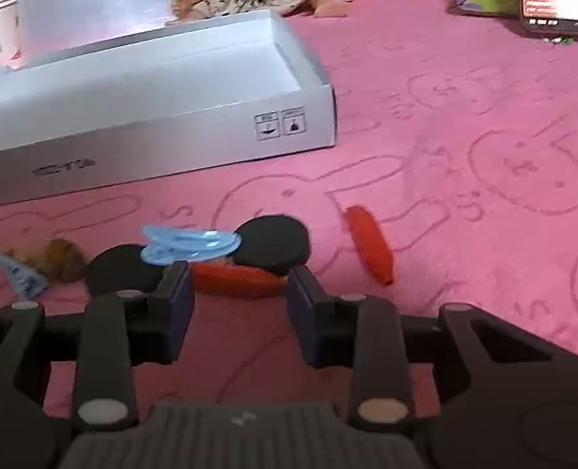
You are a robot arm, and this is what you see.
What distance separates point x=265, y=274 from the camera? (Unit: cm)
~18.1 centimeters.
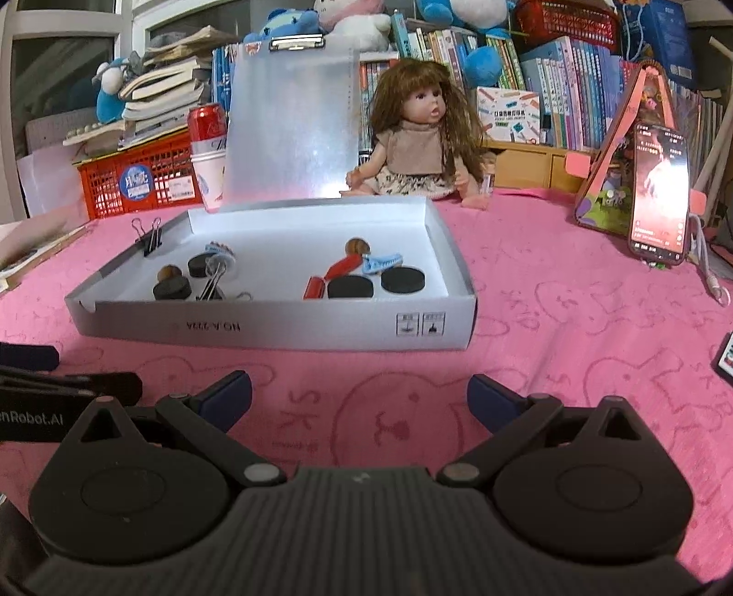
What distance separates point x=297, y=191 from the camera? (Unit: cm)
~50.5 centimeters.
